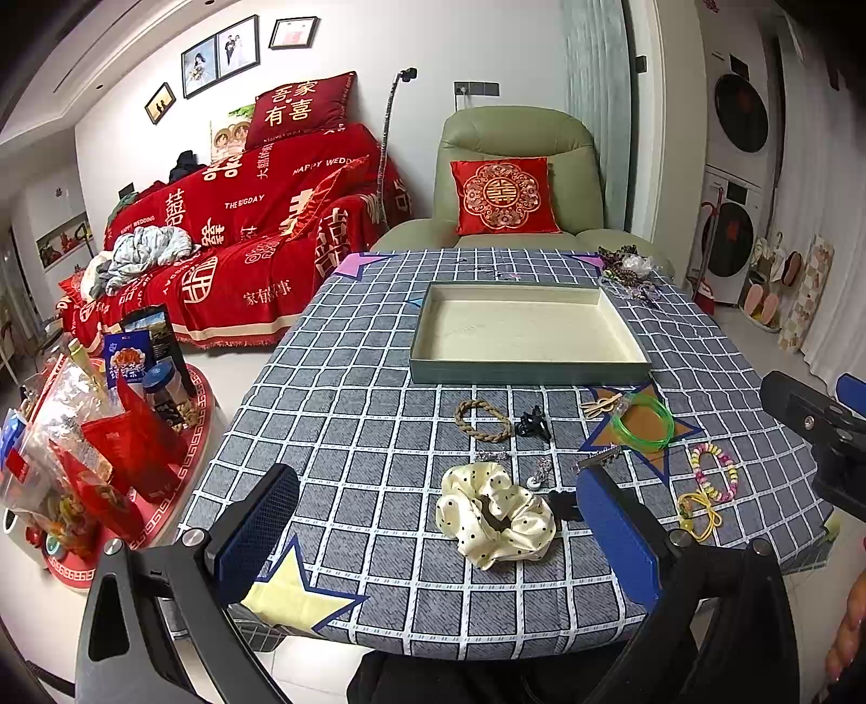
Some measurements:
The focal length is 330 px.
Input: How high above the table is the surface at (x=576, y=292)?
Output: 2.1 cm
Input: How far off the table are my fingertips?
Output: 15.0 cm
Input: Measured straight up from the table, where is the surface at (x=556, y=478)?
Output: 0.0 cm
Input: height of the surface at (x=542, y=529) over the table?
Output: 1.8 cm
